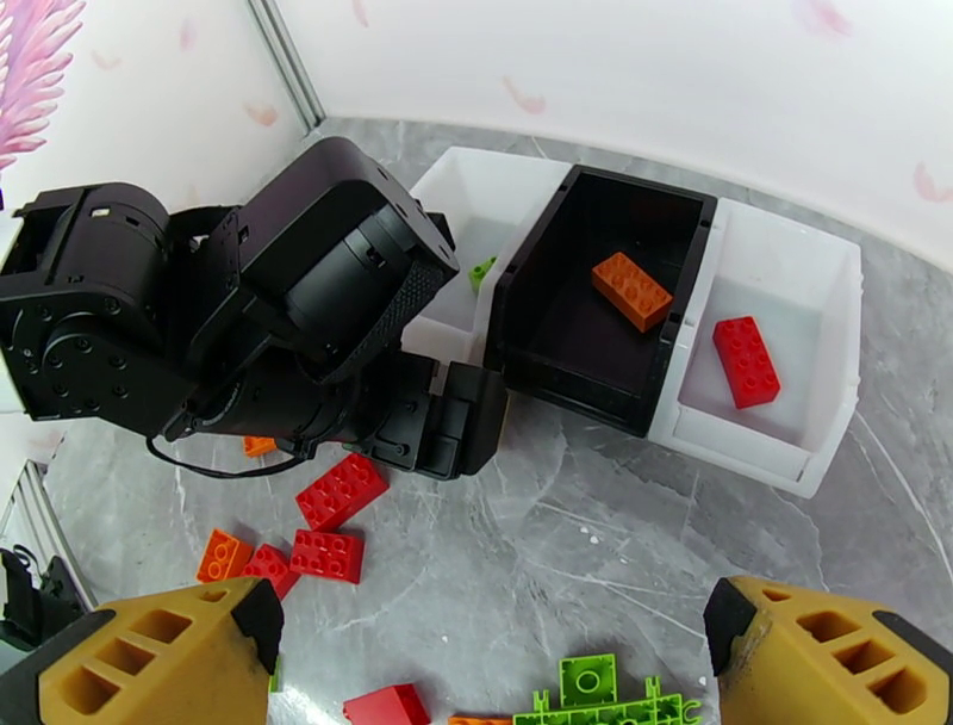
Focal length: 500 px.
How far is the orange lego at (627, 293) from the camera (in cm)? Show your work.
Real span ≈ 3.6 cm
Opposite edges: (614, 307), (646, 274)
Span in pixels = √((646 − 614)² + (307 − 274)²) = 46 px
Distance = focal length × real span / span in pixels = 500 × 3.6 / 46 = 39.1 cm
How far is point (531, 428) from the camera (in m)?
0.353
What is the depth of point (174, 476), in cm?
39.4
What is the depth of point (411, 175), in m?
0.549
